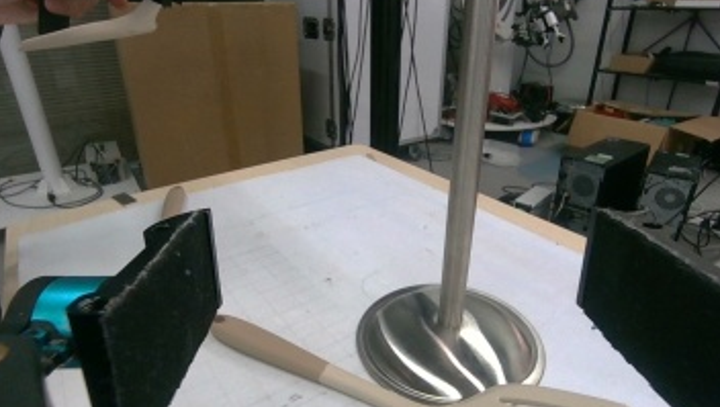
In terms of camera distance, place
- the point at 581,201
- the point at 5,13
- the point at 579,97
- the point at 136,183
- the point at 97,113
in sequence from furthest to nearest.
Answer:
the point at 579,97 → the point at 97,113 → the point at 136,183 → the point at 581,201 → the point at 5,13

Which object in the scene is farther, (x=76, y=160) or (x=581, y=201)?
(x=76, y=160)

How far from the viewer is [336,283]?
0.436 m

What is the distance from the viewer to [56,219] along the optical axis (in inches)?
22.34

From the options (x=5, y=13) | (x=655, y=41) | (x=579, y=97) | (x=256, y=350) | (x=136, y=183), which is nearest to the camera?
(x=256, y=350)

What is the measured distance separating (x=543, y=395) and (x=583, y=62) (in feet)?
11.418

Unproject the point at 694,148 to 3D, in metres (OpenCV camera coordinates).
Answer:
(1.718, -0.283, 2.303)

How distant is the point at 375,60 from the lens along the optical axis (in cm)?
154.2

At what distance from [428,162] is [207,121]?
4.246 feet

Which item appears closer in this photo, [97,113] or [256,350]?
[256,350]

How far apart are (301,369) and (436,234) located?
256 mm

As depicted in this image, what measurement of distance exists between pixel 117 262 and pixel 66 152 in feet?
7.397

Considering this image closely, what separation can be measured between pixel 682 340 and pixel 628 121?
2662 mm

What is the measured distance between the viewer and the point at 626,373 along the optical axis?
0.328 meters

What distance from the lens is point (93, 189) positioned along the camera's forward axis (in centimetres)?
204.4

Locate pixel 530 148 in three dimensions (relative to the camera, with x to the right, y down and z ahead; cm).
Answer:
(110.6, -35.7, 290.7)

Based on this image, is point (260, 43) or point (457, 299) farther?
point (260, 43)

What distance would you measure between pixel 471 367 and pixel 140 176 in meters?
2.314

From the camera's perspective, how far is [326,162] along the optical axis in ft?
2.468

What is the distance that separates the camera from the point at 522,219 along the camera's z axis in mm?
565

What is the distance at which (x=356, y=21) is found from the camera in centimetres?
179.9

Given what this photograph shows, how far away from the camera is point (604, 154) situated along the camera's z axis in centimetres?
167.9

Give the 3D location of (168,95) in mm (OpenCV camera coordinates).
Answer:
(-785, -444, 1815)
